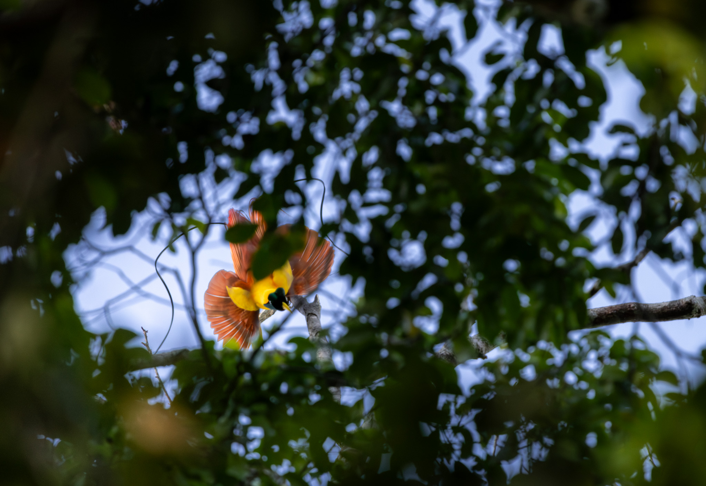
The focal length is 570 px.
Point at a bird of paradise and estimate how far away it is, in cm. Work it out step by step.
Pixel: (265, 292)
Endpoints: (211, 322), (318, 236)
Apparent span = √((318 - 211)² + (322 - 236)²) = 137 px
True span ≈ 27.0 cm
Distance = focal length × true span / apparent span = 570 × 27.0 / 137 = 112.3 cm
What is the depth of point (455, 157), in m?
0.807
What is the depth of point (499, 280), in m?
0.756
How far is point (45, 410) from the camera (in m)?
0.505
